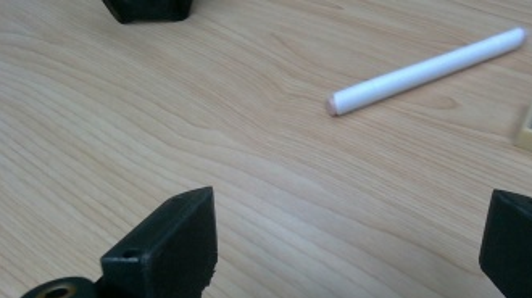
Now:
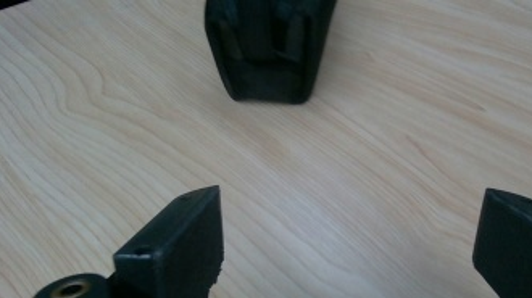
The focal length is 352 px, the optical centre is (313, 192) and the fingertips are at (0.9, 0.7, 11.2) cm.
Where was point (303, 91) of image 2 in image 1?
[179, 5]
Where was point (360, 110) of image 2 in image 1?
[233, 19]
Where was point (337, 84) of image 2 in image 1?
[214, 2]
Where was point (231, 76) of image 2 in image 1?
[115, 3]
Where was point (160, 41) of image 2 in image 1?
out of view
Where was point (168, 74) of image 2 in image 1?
[58, 9]
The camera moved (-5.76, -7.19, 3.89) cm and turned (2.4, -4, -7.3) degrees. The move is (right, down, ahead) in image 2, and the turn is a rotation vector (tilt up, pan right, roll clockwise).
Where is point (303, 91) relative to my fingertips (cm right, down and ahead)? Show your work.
Same point in image 1: (179, 5)
Lens distortion: small
Corrected for the turn = (179, 5) rotated by (-2.4, 4, 7.3) degrees = (232, 14)
Shift in y = 14 - 91 = -77 px
Pixels from centre = 14 - 192 = -178 px
Depth = (focal length * move down - pixels from centre * move ahead) / shift = (352 * (-7.19) - (-178) * 3.89) / (-77) = (-2530.88 - (-692.42)) / (-77) = -1838.46 / (-77) = 23.9 cm
Right of the camera = (x - centre x) * depth / focal length = (303 - 313) * 23.9 / 352 = -0.7 cm
Down from the camera = (y - centre y) * depth / focal length = (91 - 192) * 23.9 / 352 = -6.9 cm
From the fingertips = (right, down, depth) - fingertips = (-0.7, -6.9, 23.9) - (0.9, 0.7, 11.2) = (-1.6, -7.6, 12.7) cm
Between the fingers? no
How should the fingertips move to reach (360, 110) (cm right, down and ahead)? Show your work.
Same point in image 1: (233, 19)
Lens distortion: small
Corrected for the turn = (233, 19) rotated by (-2.4, 4, 7.3) degrees = (281, 32)
Shift in x = 281 - 360 = -79 px
Pixels from centre = 281 - 313 = -32 px
Depth = (focal length * move right - pixels from centre * move ahead) / shift = (352 * (-5.76) - (-32) * 3.89) / (-79) = (-2027.52 - (-124.48)) / (-79) = -1903.04 / (-79) = 24.1 cm
Right of the camera = (x - centre x) * depth / focal length = (360 - 313) * 24.1 / 352 = 3.2 cm
Down from the camera = (y - centre y) * depth / focal length = (110 - 192) * 24.1 / 352 = -5.6 cm
From the fingertips = (right, down, depth) - fingertips = (3.2, -5.6, 24.1) - (0.9, 0.7, 11.2) = (2.3, -6.3, 12.9) cm
Between the fingers? no
